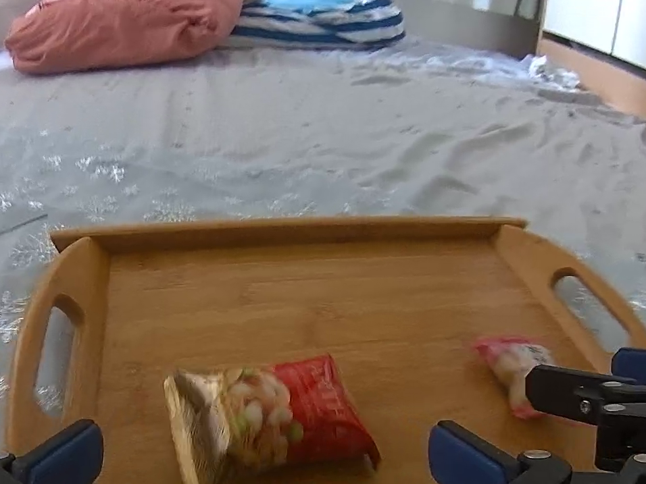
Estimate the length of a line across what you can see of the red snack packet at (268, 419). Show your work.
Real size ~ 7.5 cm
Endpoints: (172, 436), (352, 405)
Size in the image = sqrt((352 - 172)**2 + (436 - 405)**2) = 183 px
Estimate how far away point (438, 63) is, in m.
1.049
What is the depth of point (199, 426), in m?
0.197
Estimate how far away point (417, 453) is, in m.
0.220
